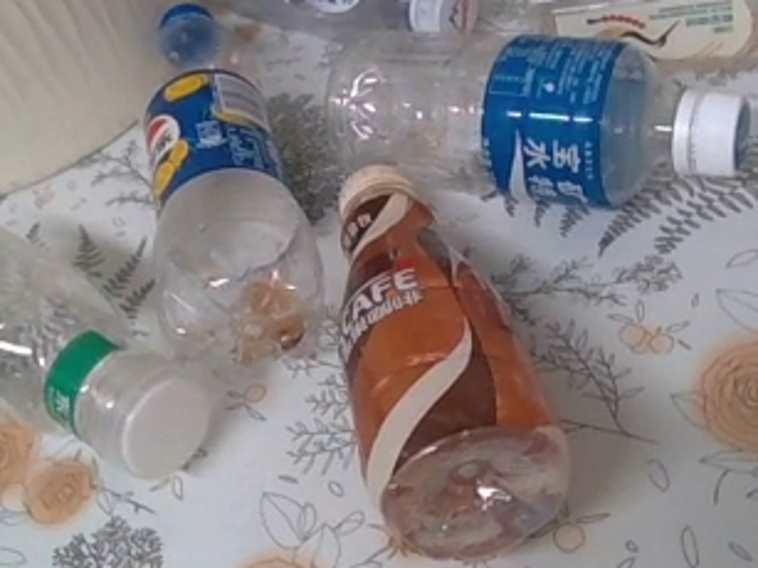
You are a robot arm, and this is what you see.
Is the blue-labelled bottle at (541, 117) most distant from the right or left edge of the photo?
left
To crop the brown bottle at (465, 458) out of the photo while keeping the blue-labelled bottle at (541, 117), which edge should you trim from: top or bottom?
bottom
